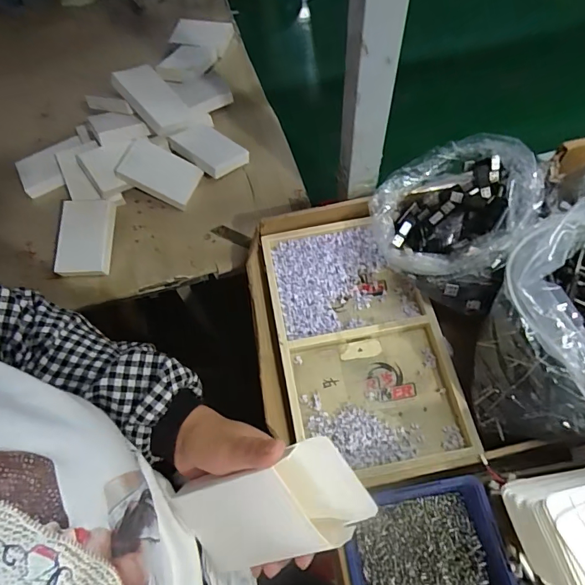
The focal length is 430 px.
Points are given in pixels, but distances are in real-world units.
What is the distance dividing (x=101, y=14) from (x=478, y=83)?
86.1 cm

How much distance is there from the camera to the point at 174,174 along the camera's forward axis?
2.180ft

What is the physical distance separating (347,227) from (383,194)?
67 mm

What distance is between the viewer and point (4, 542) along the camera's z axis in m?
0.186

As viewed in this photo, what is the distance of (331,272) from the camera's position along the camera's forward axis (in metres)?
0.578

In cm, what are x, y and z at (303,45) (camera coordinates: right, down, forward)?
(2.3, -50.6, 87.8)

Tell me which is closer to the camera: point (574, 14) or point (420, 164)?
point (420, 164)

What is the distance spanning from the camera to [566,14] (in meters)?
0.818

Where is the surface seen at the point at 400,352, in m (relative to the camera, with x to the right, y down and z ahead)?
(0.135, 0.075, 0.532)

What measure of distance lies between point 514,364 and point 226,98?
60.4 cm

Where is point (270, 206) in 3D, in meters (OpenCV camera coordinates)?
(-0.034, -0.132, 0.658)

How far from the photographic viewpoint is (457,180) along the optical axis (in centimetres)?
57.4

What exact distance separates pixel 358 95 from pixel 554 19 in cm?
65.7

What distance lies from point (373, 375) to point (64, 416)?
1.184ft

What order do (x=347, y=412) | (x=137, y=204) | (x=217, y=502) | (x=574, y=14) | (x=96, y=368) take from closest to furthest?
(x=217, y=502)
(x=96, y=368)
(x=347, y=412)
(x=137, y=204)
(x=574, y=14)

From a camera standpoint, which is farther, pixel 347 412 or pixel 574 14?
pixel 574 14

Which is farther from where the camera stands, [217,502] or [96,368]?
[96,368]

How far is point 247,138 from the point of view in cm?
74.1

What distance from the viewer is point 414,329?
0.535 m

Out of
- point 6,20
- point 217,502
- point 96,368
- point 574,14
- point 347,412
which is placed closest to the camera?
point 217,502

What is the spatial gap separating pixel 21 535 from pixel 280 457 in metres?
0.137

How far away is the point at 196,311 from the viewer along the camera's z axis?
847mm

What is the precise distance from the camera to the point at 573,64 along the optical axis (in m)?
0.829
